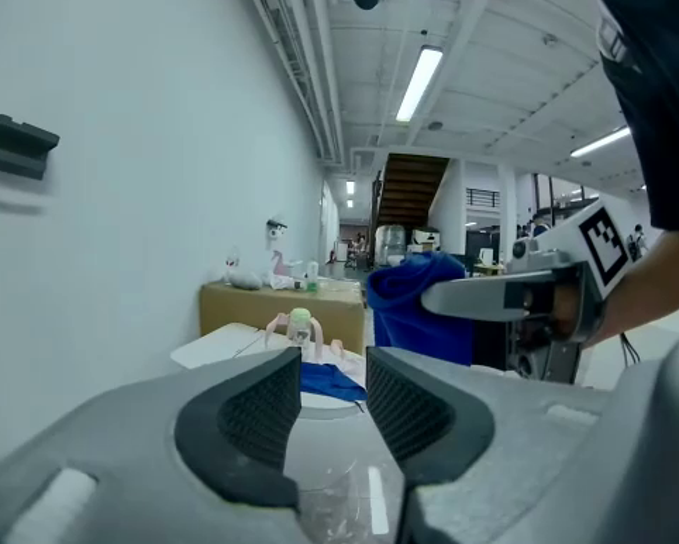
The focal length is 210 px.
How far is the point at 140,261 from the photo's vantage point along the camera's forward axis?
61.8 centimetres

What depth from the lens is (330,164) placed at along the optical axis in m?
3.610

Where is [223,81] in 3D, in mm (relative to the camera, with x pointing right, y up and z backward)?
(-681, 1080, -848)

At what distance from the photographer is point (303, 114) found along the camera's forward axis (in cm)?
242.6

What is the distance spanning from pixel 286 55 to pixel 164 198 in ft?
6.252

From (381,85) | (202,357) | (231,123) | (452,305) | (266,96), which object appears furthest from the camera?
(381,85)

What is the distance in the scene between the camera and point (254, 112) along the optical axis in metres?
1.264

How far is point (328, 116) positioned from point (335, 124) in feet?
0.477

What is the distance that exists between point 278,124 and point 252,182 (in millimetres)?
803

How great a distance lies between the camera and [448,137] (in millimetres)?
2941

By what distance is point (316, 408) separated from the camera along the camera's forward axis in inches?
20.59

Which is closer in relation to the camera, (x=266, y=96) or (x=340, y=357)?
(x=340, y=357)

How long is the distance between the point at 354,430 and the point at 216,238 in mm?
1111

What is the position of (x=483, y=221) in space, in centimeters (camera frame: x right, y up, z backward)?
(301.4, 97.8, -385.6)

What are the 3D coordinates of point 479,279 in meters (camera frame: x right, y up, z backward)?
(0.096, -0.007, -0.132)

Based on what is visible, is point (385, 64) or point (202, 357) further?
point (385, 64)

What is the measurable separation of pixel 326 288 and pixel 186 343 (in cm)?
78.5

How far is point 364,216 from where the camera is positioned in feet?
13.903

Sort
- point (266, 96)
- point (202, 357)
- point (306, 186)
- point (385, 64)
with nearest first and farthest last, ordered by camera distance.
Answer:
point (202, 357) → point (266, 96) → point (385, 64) → point (306, 186)

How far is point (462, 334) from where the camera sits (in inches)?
5.96

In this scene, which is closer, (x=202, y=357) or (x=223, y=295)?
(x=202, y=357)

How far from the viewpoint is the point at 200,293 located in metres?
0.978

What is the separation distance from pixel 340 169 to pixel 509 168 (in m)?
3.296
